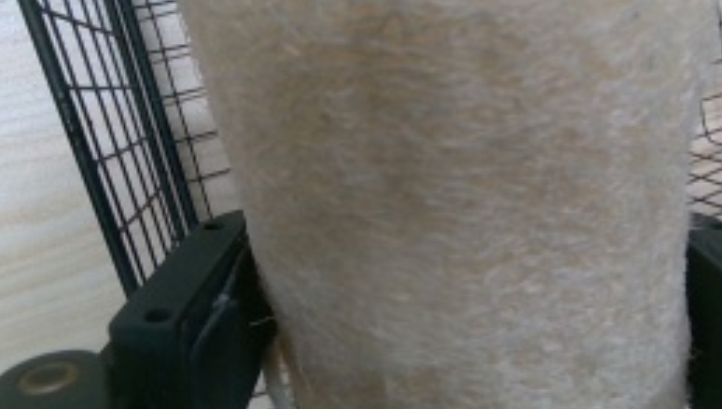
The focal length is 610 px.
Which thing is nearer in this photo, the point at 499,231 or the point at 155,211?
the point at 499,231

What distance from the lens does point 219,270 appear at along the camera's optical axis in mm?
81

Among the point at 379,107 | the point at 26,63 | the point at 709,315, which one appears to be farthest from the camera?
the point at 26,63

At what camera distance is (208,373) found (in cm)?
7.3

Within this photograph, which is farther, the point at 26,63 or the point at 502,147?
the point at 26,63

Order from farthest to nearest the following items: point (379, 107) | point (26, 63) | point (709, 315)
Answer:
1. point (26, 63)
2. point (709, 315)
3. point (379, 107)

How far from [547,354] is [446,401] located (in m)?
0.012

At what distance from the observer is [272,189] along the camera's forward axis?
64 millimetres

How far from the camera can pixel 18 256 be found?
18.5 cm

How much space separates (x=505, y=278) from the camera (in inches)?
2.35

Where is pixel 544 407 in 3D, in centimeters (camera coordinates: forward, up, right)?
(6.5, -2.2, 2.0)

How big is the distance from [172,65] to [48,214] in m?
0.057

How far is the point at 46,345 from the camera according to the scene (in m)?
0.192

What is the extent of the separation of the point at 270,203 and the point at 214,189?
5.19 inches

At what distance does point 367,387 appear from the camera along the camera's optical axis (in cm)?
6.9

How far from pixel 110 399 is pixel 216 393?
1.4 cm

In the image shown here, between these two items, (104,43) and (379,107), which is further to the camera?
(104,43)

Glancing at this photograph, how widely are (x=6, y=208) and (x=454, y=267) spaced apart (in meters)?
0.166

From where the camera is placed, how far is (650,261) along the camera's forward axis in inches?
2.50

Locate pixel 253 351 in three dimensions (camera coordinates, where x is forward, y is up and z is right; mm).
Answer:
(86, -21, -15)

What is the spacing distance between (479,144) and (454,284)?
0.015 metres

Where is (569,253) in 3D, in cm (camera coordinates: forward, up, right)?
(6.0, -0.5, 2.1)

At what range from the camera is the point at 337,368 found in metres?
0.070
